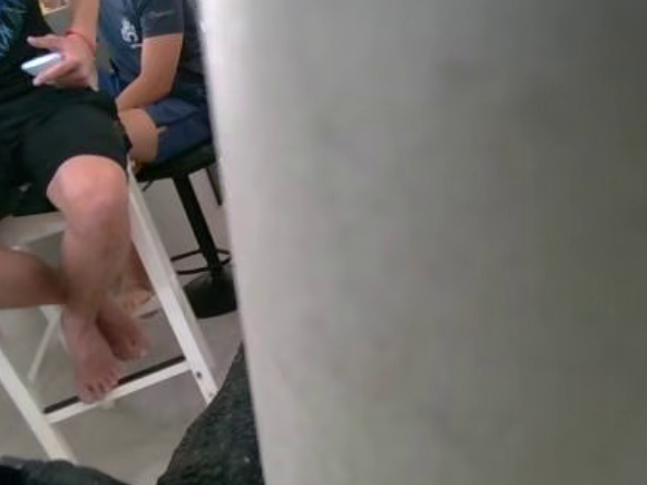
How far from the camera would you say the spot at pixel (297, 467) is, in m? 0.065 m
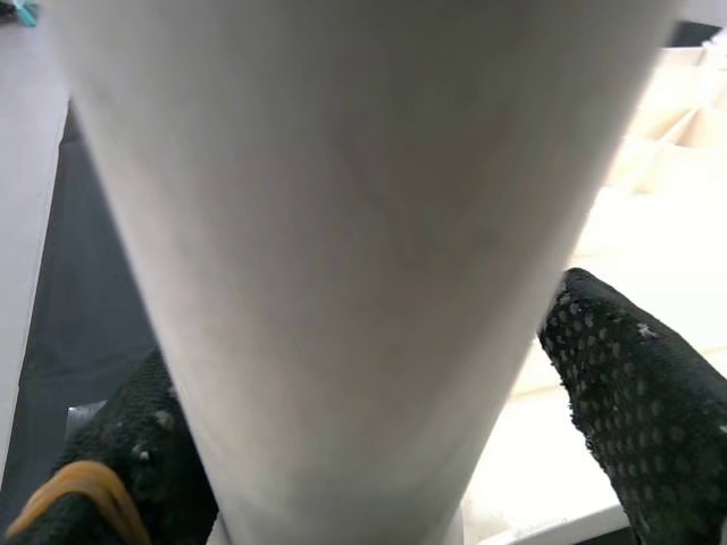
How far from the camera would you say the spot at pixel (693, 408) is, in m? 0.060 m
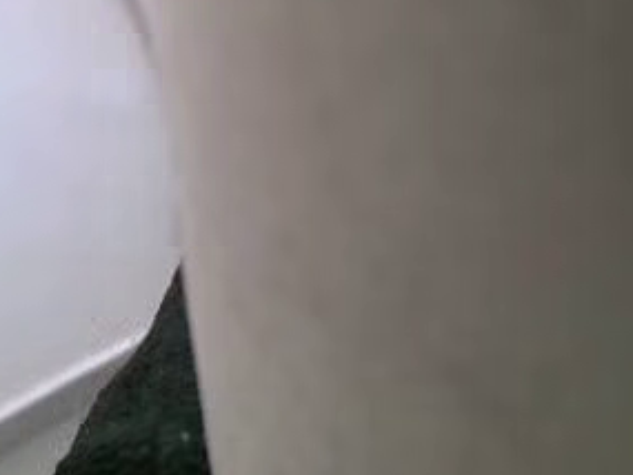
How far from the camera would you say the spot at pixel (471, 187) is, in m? 0.055 m
